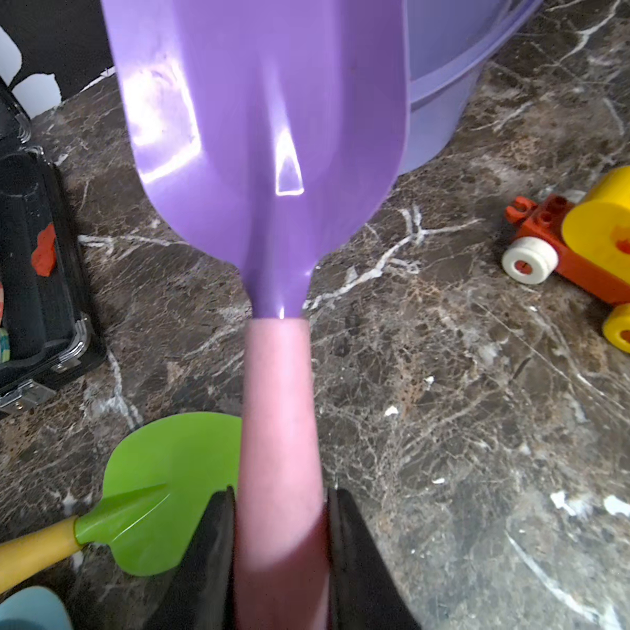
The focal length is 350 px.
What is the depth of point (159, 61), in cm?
9.0
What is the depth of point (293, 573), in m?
0.069
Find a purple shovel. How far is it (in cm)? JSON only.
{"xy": [266, 103], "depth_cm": 9.3}
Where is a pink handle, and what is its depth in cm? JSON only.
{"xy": [281, 543], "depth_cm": 7.1}
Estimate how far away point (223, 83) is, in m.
0.093
